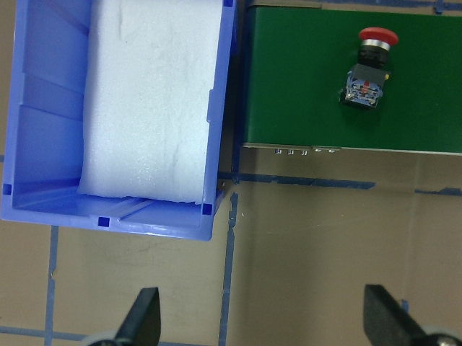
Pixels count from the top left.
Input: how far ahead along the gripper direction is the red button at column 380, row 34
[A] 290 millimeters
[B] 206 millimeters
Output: B
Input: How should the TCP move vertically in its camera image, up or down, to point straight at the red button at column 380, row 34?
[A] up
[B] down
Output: A
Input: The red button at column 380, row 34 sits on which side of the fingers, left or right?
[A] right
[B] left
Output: A
